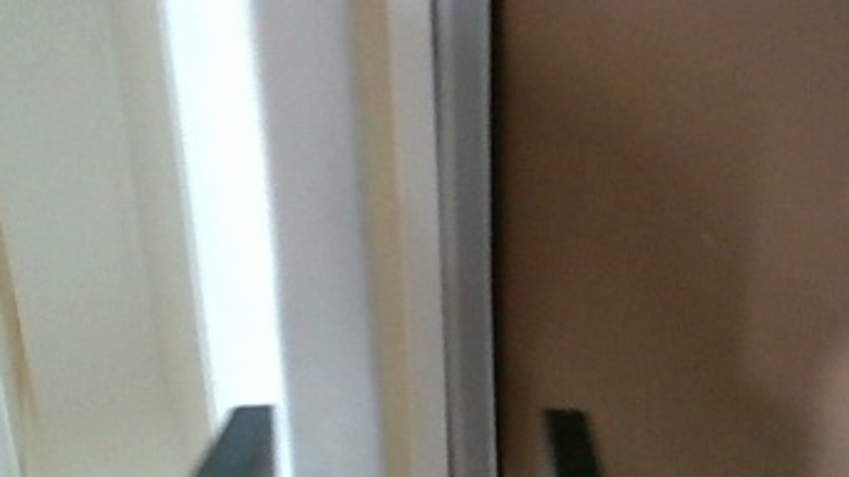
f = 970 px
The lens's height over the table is 114 millimeters.
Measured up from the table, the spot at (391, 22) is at 28 millimeters.
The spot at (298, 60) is 75 millimeters above the table.
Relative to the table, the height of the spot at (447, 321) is 16 millimeters.
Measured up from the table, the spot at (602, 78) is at 0 millimeters.
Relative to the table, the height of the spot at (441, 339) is 17 millimeters.
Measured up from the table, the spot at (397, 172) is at 28 millimeters.
